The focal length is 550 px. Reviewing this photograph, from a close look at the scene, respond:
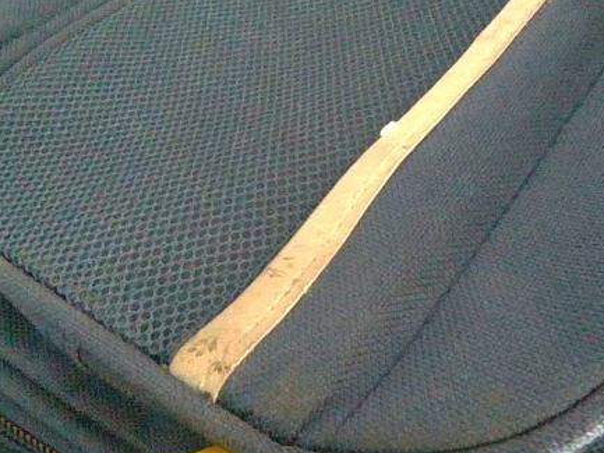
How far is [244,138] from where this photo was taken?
110mm

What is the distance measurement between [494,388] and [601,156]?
0.145ft

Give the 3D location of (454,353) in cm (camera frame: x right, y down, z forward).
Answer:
(2.1, 1.8, 7.5)

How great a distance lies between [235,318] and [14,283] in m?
0.040

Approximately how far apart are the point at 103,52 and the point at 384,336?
0.089 metres

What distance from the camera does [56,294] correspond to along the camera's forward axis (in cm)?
9.4

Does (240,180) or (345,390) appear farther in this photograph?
(240,180)

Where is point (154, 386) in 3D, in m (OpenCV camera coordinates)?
(-0.022, 0.024, 0.081)

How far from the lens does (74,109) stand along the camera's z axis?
0.117m

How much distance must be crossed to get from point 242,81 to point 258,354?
6.3 cm

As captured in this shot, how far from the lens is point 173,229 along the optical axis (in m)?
0.099

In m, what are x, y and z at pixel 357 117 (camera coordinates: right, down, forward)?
(0.011, -0.021, 0.109)

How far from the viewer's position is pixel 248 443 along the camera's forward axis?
0.072m

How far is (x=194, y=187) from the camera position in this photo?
4.09 inches

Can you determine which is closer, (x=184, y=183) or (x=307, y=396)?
(x=307, y=396)

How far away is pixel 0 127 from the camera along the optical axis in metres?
0.116

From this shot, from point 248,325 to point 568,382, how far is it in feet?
0.150

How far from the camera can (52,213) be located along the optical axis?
4.07 inches

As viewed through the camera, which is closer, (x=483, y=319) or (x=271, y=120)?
(x=483, y=319)

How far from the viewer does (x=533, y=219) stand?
8.4 centimetres

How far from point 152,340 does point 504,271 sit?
5.5 cm
